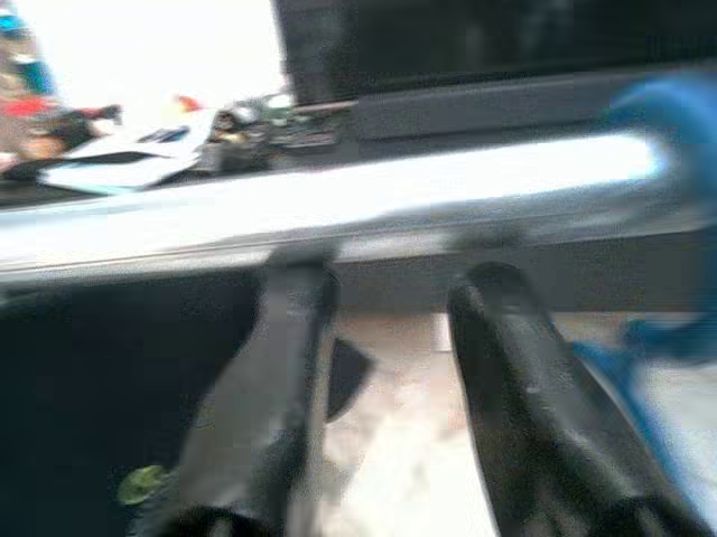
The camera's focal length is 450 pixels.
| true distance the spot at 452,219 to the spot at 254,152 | 80.0 cm. |
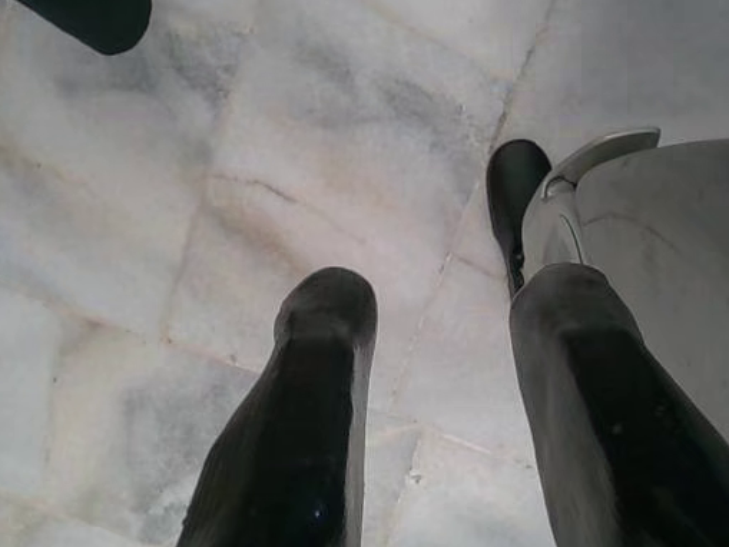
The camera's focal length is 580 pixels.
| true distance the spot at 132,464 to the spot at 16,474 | 14.1 cm. |
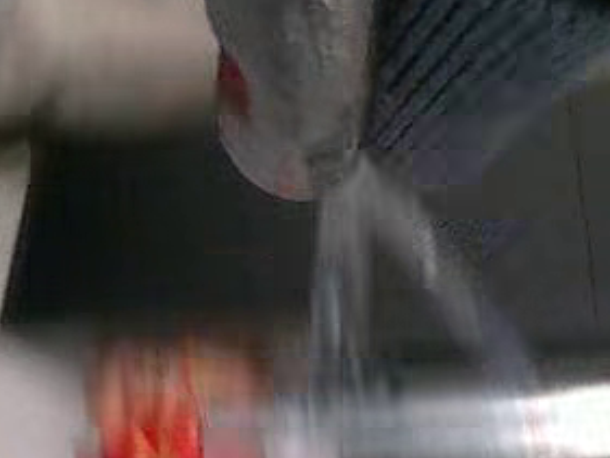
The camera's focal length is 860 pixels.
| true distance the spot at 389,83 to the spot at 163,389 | 107.9 cm. |
